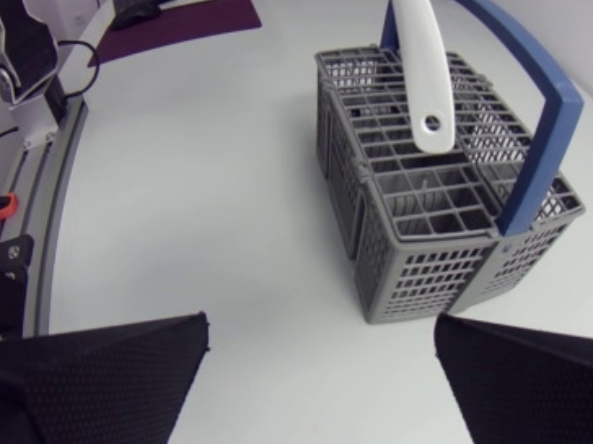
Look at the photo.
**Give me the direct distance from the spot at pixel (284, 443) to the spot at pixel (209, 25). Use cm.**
about 71.9 cm

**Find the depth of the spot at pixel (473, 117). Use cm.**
about 25.8 cm

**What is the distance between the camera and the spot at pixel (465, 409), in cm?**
about 7.8 cm

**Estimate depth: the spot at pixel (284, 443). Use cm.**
about 22.7 cm

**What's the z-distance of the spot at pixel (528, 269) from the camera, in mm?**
about 248 mm

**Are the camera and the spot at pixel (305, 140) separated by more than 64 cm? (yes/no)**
no

